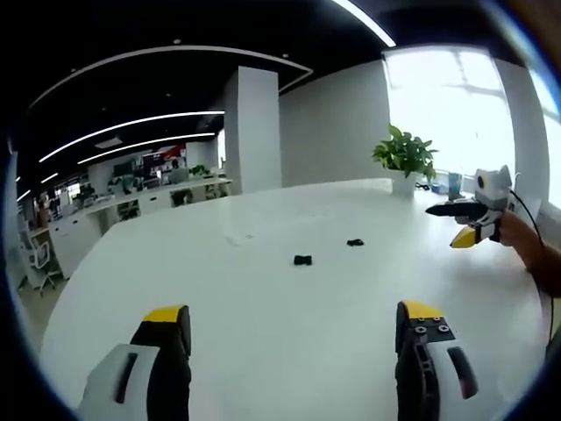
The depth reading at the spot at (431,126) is 5 feet.
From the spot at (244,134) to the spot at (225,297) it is 9 feet.
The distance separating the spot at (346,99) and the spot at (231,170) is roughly 7 feet.
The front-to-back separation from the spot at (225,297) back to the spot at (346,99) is 7 feet.
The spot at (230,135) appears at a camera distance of 8 feet.
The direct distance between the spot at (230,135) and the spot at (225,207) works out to 8 feet.
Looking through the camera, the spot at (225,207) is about 2 feet away.
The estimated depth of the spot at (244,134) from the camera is 8 feet.
